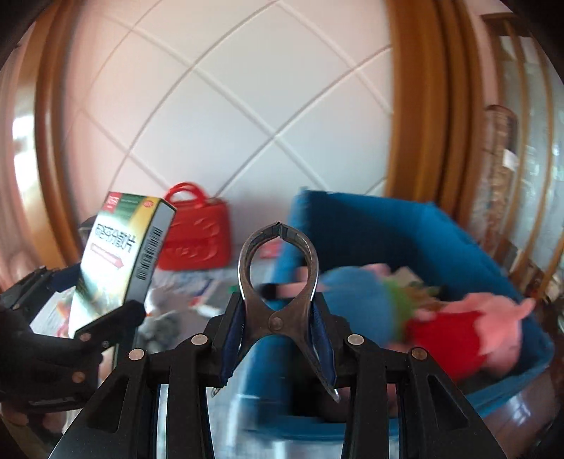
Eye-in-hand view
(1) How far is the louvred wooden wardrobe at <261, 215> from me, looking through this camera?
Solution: I'd need a view that shows the louvred wooden wardrobe, and this one doesn't.
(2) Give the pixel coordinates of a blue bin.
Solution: <441, 232>
